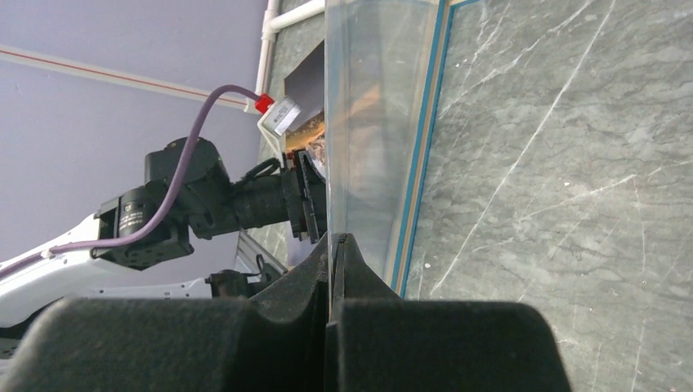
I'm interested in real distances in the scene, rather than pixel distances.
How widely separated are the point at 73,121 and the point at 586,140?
833 mm

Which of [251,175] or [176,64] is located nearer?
[251,175]

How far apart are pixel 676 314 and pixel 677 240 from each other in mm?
49

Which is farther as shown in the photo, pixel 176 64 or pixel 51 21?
pixel 176 64

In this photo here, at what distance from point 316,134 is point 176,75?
381 mm

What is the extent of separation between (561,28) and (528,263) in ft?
0.68

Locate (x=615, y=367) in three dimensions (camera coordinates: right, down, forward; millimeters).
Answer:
(190, 125, 254)

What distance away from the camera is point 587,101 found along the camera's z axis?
0.929 feet

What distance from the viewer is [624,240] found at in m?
0.26

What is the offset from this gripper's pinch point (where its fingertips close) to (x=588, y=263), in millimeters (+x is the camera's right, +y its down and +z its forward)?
(189, 35, 124)

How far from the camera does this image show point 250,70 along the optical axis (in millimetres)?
860

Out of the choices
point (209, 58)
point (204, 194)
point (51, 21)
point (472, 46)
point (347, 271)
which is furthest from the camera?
point (209, 58)

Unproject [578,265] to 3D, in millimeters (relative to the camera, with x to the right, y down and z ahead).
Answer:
(179, 57, 280)

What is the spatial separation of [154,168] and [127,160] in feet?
1.66

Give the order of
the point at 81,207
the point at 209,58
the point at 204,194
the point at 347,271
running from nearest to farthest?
the point at 347,271 → the point at 204,194 → the point at 81,207 → the point at 209,58

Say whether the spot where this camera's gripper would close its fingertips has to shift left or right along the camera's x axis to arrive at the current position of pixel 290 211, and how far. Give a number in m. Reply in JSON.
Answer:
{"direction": "left", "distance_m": 0.061}

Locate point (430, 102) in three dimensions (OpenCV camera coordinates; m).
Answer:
(0.090, -0.107, 0.413)

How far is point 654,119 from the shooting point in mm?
247

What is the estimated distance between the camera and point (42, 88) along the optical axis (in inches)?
25.29

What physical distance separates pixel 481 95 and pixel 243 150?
65.3cm

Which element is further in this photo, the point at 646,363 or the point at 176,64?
the point at 176,64

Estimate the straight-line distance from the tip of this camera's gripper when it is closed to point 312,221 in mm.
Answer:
235

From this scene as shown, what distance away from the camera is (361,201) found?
0.41 meters

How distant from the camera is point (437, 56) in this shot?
1.339 ft

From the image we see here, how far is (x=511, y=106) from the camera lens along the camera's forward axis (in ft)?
1.10

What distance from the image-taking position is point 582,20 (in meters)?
0.29

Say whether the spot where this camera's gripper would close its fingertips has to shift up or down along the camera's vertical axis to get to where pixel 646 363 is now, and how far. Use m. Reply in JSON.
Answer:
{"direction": "down", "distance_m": 0.097}
